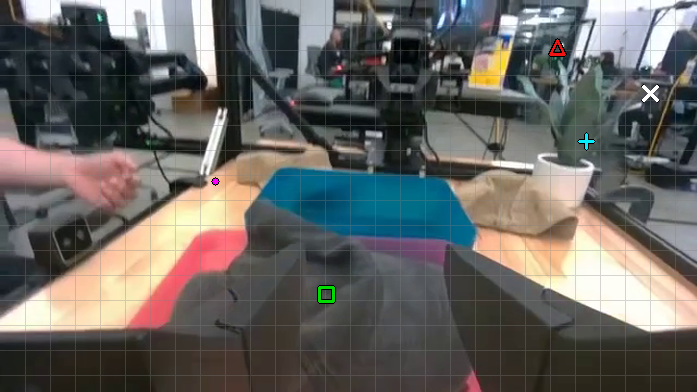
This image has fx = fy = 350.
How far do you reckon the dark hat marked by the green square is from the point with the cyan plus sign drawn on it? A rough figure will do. 583mm
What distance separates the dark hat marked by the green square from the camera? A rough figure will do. 243mm
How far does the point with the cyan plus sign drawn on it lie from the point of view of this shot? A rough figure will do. 603mm
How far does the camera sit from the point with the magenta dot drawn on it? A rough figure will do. 657mm
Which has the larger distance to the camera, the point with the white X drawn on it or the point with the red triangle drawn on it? The point with the red triangle drawn on it
